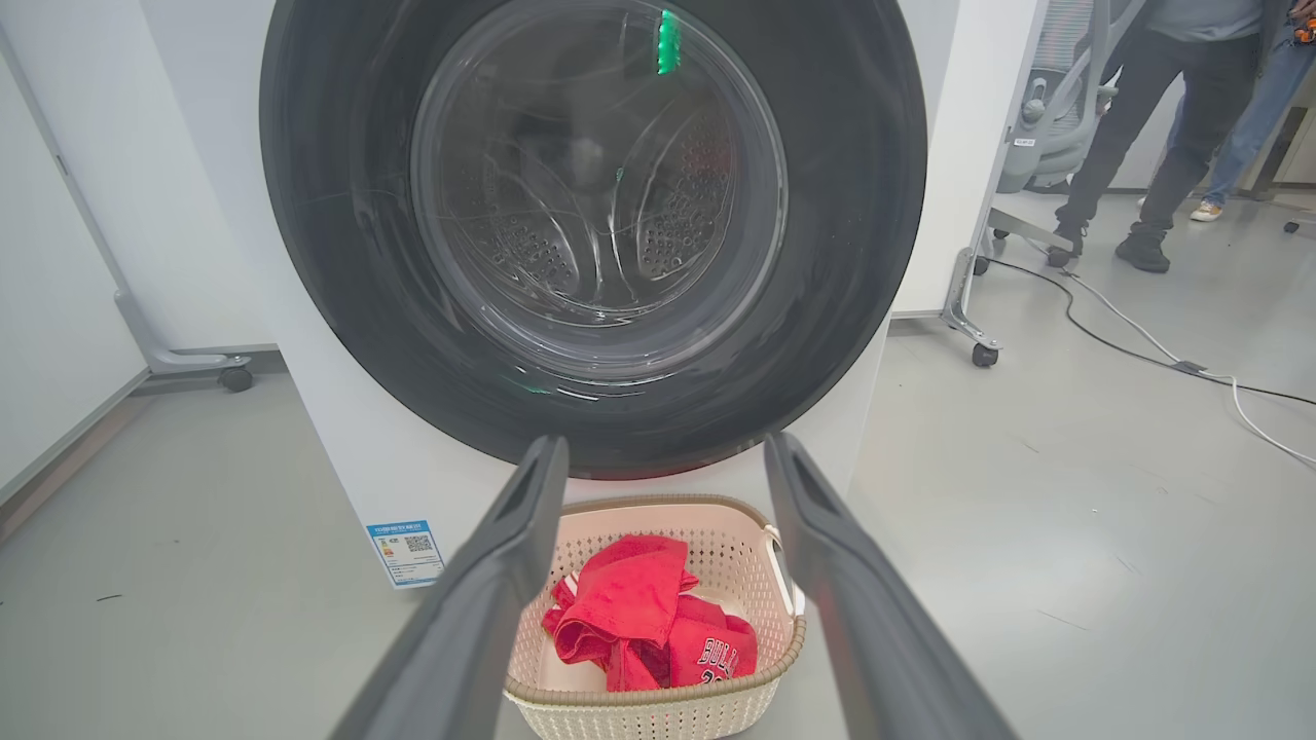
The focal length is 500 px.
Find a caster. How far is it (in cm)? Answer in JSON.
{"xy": [984, 356], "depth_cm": 111.7}
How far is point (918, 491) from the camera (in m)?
0.777
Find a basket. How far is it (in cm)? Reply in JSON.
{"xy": [692, 712], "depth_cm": 37.5}
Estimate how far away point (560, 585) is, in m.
0.560
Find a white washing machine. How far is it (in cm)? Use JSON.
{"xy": [569, 196], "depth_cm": 45.0}
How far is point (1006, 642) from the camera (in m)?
0.555
